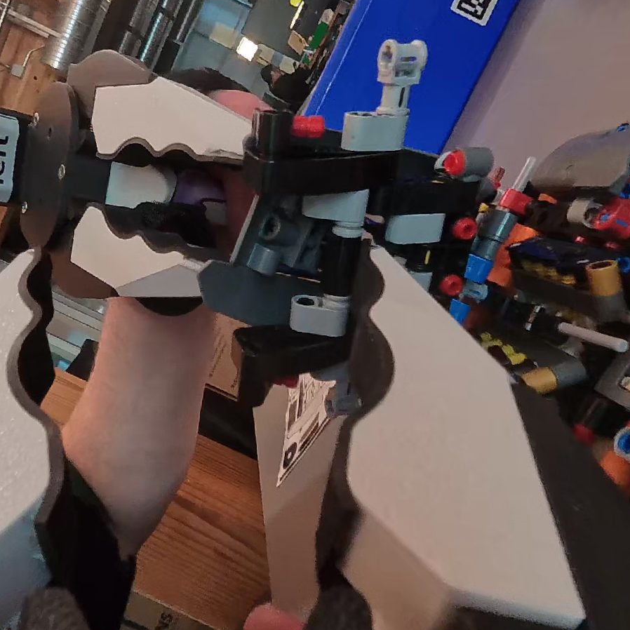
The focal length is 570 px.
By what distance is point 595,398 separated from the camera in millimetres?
168

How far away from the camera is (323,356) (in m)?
0.149

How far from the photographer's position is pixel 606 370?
0.173 meters

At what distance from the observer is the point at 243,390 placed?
159 mm

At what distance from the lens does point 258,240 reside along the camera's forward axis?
0.473 feet

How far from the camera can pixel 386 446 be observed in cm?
8.2

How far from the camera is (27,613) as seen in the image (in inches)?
2.34

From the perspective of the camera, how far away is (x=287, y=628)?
0.893 feet

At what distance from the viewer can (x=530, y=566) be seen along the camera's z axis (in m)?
0.071
